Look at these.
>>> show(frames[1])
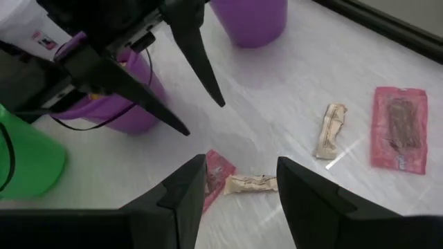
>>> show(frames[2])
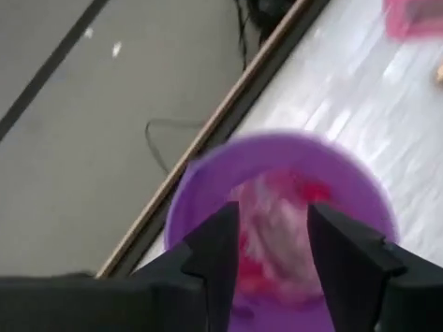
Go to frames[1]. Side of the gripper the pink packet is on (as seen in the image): right
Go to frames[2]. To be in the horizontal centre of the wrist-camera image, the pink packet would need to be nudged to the left.
